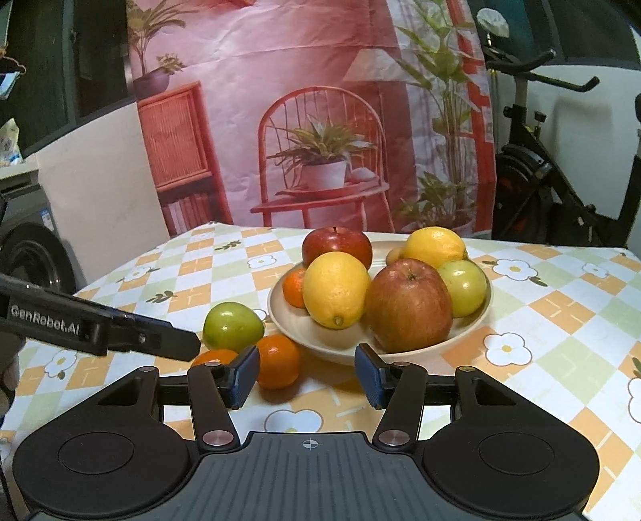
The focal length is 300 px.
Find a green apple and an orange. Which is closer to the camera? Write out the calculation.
Green apple: pixel (232, 326), depth ≈ 21.6 cm
Orange: pixel (278, 360), depth ≈ 18.6 cm
Comparison: 18.6 < 21.6
Closer to the camera: orange
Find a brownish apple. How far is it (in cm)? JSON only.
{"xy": [406, 304], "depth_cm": 17.7}
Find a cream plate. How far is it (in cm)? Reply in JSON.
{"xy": [474, 322], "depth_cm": 18.1}
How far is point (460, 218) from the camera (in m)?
1.065
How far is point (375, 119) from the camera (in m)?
0.856
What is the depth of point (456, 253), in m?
0.240
